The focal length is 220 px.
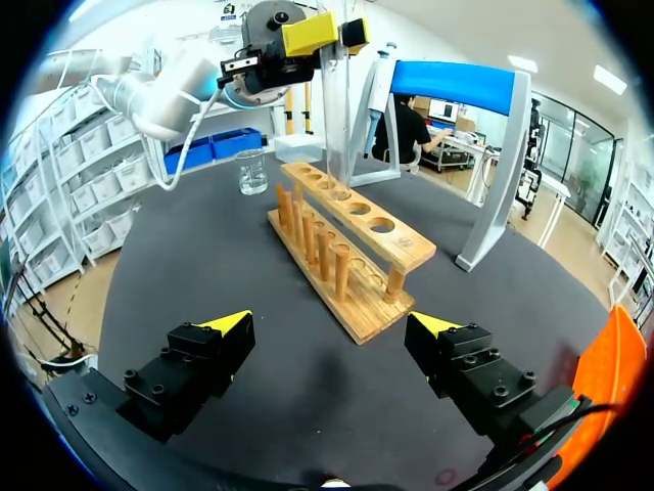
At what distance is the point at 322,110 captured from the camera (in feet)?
7.767

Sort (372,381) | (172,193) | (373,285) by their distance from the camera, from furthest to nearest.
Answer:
1. (172,193)
2. (373,285)
3. (372,381)

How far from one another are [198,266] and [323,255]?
0.177 meters

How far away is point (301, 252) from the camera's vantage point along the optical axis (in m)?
0.254

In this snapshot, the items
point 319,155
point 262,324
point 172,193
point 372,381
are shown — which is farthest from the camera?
point 319,155

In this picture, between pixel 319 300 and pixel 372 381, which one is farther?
pixel 319 300

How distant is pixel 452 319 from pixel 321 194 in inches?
7.43

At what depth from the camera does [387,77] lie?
280 millimetres

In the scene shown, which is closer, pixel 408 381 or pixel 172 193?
pixel 408 381

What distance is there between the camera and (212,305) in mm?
200

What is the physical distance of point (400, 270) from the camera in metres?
0.143

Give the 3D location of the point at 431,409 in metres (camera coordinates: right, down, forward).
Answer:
(0.080, 0.135, 0.117)

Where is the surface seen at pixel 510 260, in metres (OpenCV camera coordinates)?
(0.282, 0.034, 0.252)

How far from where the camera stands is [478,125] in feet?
13.347

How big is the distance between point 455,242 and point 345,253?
0.218 m

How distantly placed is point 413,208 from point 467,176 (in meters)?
3.463

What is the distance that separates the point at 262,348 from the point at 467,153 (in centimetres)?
417.5

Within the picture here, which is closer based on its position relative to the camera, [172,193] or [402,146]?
[172,193]

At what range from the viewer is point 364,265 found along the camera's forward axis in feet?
0.774

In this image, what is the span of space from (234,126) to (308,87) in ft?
2.821

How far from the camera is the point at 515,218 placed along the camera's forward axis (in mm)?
1917

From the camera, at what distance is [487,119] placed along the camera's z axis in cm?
376.9

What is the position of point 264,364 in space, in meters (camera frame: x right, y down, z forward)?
(-0.057, 0.106, 0.154)
